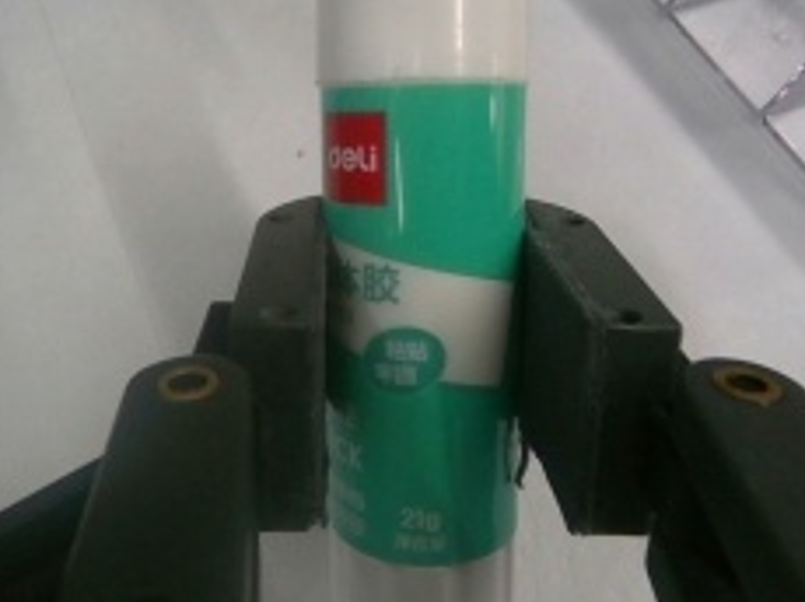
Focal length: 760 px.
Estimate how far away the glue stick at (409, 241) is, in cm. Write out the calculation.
Real size ≈ 2.2 cm
Opposite edges: (334, 241), (519, 241)
Size in the image = 519 − 334 = 185 px
Distance from the camera = focal length × real size / size in the image = 760 × 2.2 / 185 = 9.0 cm
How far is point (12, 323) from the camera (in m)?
0.153
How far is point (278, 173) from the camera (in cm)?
17.9
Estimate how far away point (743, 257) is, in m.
0.185
